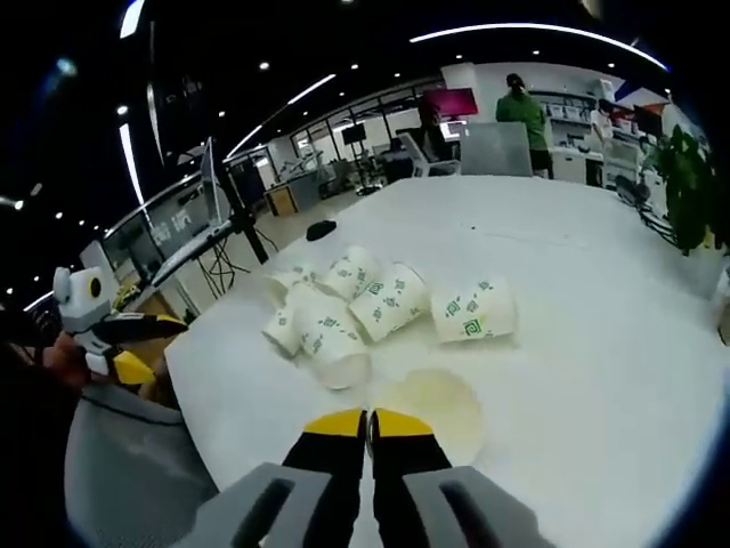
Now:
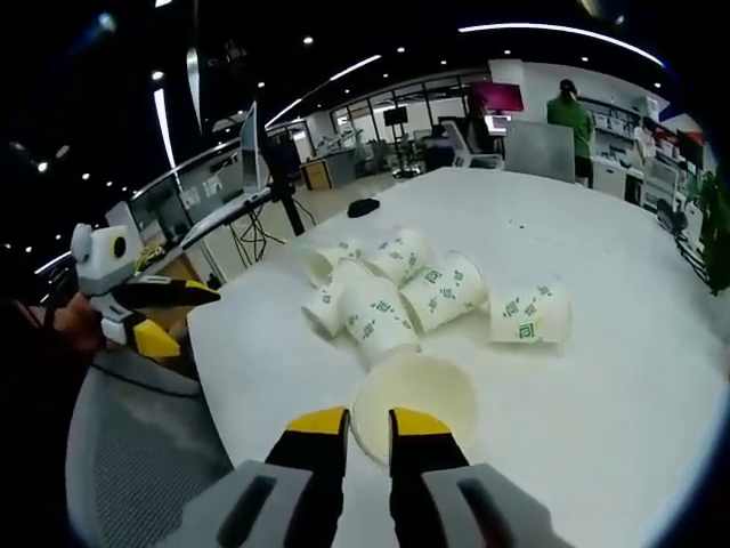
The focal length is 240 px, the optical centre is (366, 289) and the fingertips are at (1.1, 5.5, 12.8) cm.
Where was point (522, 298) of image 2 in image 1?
[463, 296]
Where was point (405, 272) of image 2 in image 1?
[356, 288]
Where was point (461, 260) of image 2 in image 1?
[402, 270]
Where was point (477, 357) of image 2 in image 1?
[430, 359]
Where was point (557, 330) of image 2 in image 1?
[504, 322]
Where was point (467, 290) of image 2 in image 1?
[410, 296]
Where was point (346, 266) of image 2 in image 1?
[298, 289]
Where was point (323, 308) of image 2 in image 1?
[279, 330]
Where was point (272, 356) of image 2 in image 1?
[241, 380]
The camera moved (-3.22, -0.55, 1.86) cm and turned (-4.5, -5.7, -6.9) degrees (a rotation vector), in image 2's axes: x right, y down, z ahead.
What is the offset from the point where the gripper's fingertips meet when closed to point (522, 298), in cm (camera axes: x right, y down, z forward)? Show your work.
Match in image 1: (463, 296)
Lens distortion: too large to triangulate
Estimated depth ≈ 19.6 cm
Right of the camera ≈ 15.0 cm
Down from the camera ≈ 0.8 cm
From the fingertips = (right, down, depth) - fingertips = (15.0, 0.8, 19.6) - (1.1, 5.5, 12.8) = (13.9, -4.7, 6.8) cm
Is that point where the fingertips would close? no
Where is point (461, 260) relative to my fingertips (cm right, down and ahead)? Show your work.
Match in image 1: (402, 270)
Lens distortion: too large to triangulate
Estimated depth ≈ 24.9 cm
Right of the camera ≈ 10.4 cm
Down from the camera ≈ -3.2 cm
From the fingertips = (right, down, depth) - fingertips = (10.4, -3.2, 24.9) - (1.1, 5.5, 12.8) = (9.3, -8.7, 12.1) cm
Is that point where the fingertips would close? no
